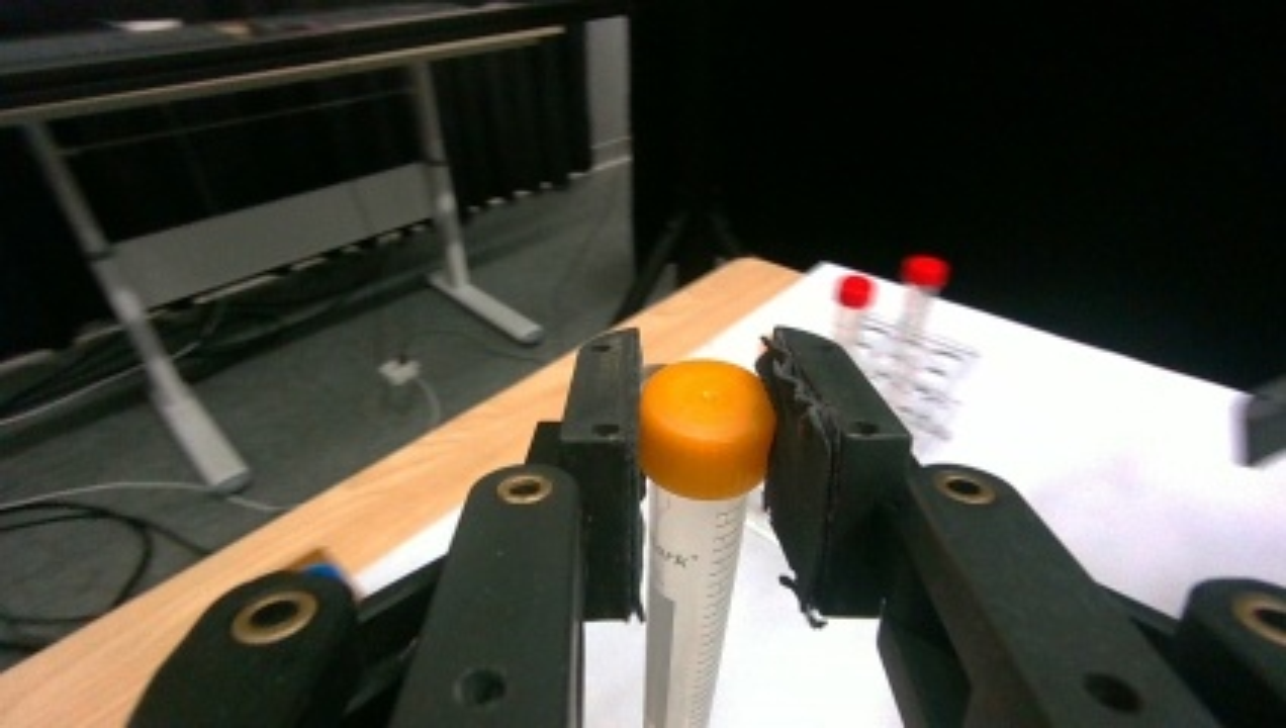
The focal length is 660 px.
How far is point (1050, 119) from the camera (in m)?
0.93
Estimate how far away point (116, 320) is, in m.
1.76
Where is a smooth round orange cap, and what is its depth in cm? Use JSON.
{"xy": [708, 420], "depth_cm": 8.6}
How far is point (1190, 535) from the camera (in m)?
0.38
